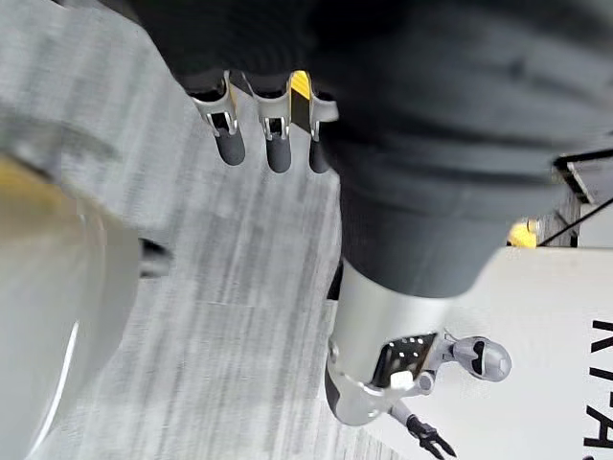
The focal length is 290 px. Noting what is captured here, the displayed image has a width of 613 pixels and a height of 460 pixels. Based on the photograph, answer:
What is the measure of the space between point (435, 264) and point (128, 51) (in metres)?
0.70

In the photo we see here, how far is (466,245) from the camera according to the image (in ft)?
0.21

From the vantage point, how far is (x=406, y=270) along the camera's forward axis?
7.1 cm

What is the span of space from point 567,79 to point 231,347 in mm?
756

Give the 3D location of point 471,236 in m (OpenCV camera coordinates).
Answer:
(0.033, 0.000, 0.062)

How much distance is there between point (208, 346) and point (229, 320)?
70mm

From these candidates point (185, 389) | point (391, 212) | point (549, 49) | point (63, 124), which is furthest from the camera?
point (185, 389)

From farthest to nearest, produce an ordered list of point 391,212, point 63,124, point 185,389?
point 185,389
point 63,124
point 391,212

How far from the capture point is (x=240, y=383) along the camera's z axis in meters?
0.72

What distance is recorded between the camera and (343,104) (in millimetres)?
61

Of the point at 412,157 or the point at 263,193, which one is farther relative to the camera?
the point at 263,193

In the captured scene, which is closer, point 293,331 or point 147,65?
point 147,65

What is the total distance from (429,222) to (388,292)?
0.98 inches

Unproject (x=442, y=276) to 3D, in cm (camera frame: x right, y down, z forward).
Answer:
(3.1, 0.9, 7.1)

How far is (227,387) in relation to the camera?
2.289ft

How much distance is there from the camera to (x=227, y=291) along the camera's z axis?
0.69 metres

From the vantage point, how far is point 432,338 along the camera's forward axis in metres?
0.10

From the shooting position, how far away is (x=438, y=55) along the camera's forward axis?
1.71 inches

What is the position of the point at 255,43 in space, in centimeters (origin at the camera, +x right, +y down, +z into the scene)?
(-1.3, -4.2, 6.4)

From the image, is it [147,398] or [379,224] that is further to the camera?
[147,398]

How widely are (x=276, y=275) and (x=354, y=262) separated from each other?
0.71 meters

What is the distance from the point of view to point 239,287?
0.71 metres

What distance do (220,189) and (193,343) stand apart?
0.35m
